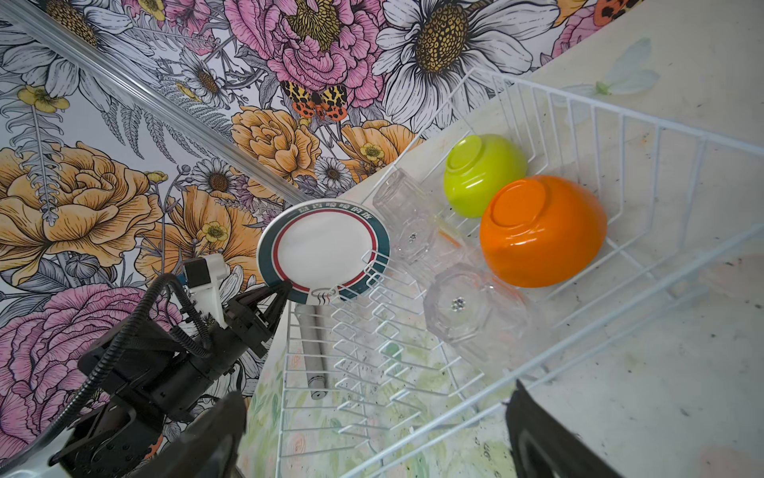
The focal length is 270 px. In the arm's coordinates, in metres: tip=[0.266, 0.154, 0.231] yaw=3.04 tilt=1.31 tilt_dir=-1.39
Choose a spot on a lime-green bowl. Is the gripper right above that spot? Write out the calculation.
Lime-green bowl: at (486, 161)
Where the gripper would land: (575, 456)
Offset right in the picture ≈ 0.046 m (measured parallel to the ground, though from here the point appears left of the landing spot)
Offset up in the picture ≈ 0.263 m
Picture right, in the arm's axes = (cos(yaw), sin(yaw)) = (cos(3.04), sin(3.04)) = (-0.995, 0.101)
Picture up, in the arm's axes = (-sin(yaw), cos(yaw)) = (-0.101, -0.995)
Move = offset right * picture right + offset up * picture up = 0.046 * (-0.995, 0.101) + 0.263 * (-0.101, -0.995) = (-0.072, -0.257) m
Target = tip + move = (0.266, 0.154) + (-0.072, -0.257) = (0.194, -0.103) m
Distance to move = sqrt((-0.072)^2 + (-0.257)^2) = 0.267 m
Lined up (within 0.02 m)? 0.267 >= 0.02, so no
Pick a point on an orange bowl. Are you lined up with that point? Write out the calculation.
Orange bowl: at (545, 220)
Where the gripper would land: (575, 456)
Offset right in the picture ≈ 0.066 m (measured parallel to the ground, though from here the point appears left of the landing spot)
Offset up in the picture ≈ 0.137 m
Picture right, in the arm's axes = (cos(yaw), sin(yaw)) = (cos(3.04), sin(3.04)) = (-0.995, 0.101)
Picture up, in the arm's axes = (-sin(yaw), cos(yaw)) = (-0.101, -0.995)
Move = offset right * picture right + offset up * picture up = 0.066 * (-0.995, 0.101) + 0.137 * (-0.101, -0.995) = (-0.080, -0.130) m
Target = tip + move = (0.266, 0.154) + (-0.080, -0.130) = (0.186, 0.024) m
Distance to move = sqrt((-0.080)^2 + (-0.130)^2) = 0.153 m
Lined up (within 0.02 m)? 0.153 >= 0.02, so no
